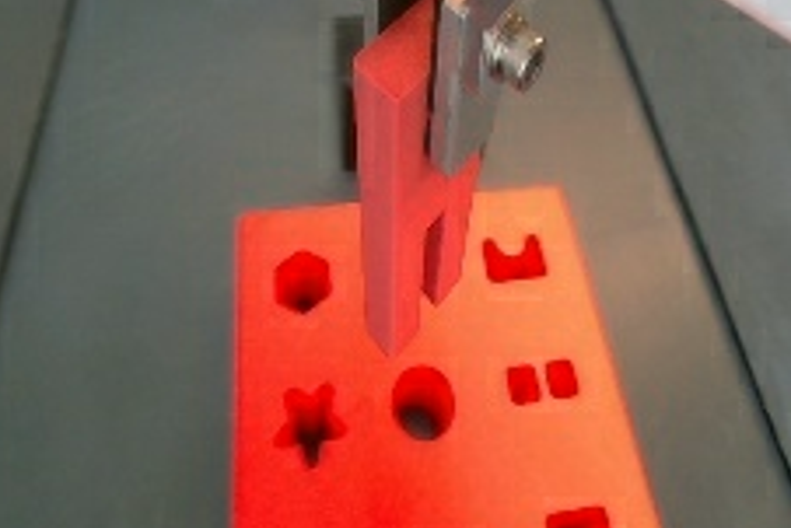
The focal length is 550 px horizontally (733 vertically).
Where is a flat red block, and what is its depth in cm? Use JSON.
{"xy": [484, 522], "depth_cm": 29.2}
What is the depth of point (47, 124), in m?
0.450
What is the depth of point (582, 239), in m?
0.442
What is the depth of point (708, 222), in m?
0.448
